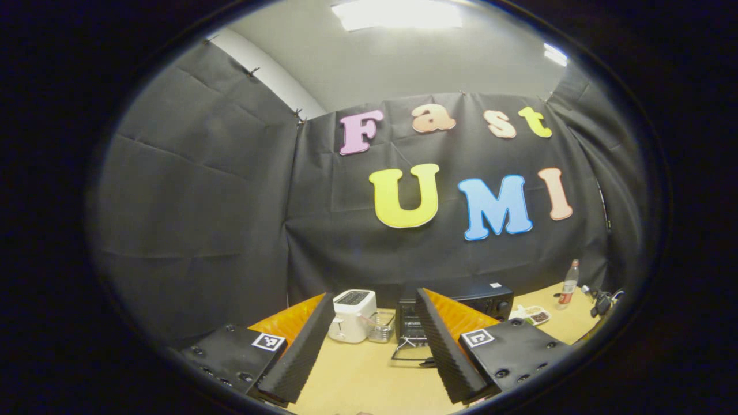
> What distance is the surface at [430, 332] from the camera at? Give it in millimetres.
Depth: 87 mm.
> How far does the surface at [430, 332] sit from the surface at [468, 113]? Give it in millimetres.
It comes to 1249 mm.
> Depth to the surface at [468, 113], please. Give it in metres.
Close to 0.877 m.
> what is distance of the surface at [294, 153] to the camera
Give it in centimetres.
Depth: 118.2 cm.
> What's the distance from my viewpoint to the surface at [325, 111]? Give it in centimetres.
That's 235.7 cm.
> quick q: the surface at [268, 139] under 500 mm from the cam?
Nope.
